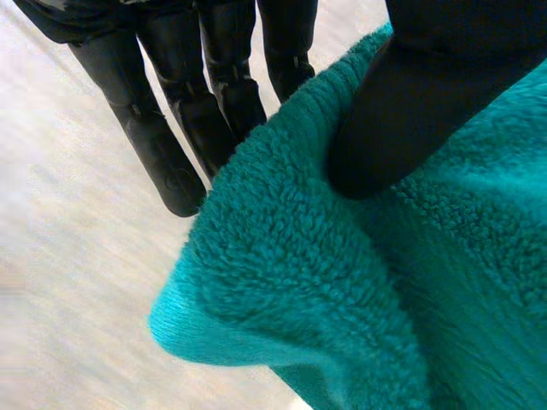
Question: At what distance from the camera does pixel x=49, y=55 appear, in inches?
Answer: 20 inches.

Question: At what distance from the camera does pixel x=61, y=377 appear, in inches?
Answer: 16 inches.

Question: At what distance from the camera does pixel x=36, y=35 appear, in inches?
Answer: 20 inches.

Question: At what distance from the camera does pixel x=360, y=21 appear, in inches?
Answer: 27 inches.

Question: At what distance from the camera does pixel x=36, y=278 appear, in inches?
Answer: 17 inches.

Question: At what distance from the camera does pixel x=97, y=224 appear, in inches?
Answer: 19 inches.

